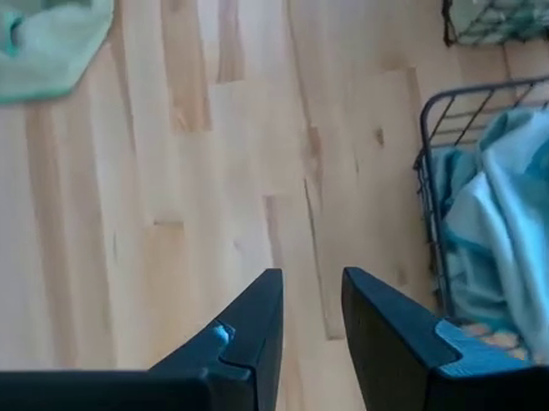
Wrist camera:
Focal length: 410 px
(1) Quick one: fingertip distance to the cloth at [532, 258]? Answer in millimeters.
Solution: 235 millimeters
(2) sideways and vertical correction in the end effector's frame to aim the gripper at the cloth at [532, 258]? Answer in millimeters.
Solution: right 162 millimeters, down 65 millimeters
